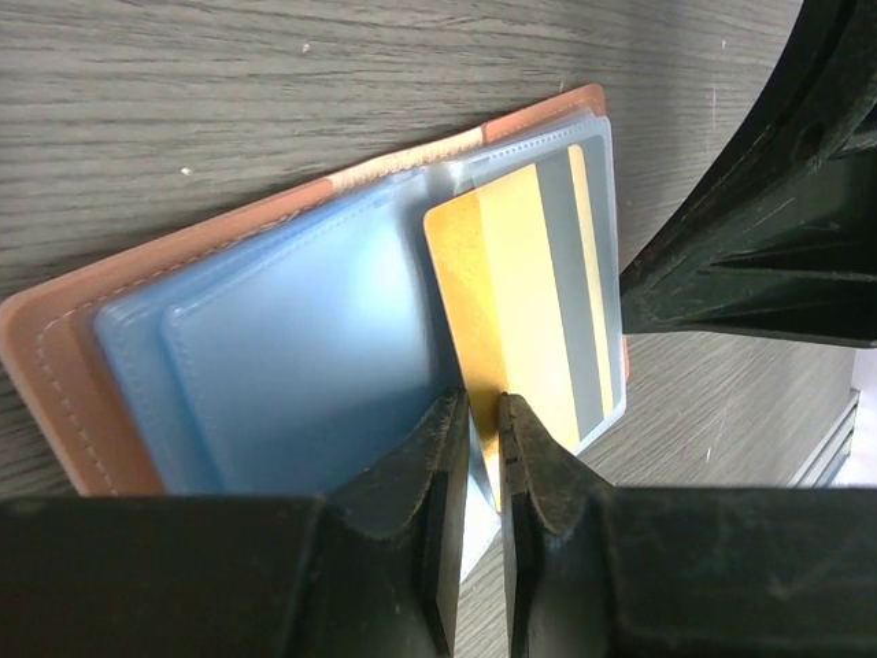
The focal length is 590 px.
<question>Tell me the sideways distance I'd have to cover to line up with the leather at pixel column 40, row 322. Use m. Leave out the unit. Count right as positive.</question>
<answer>-0.062</answer>
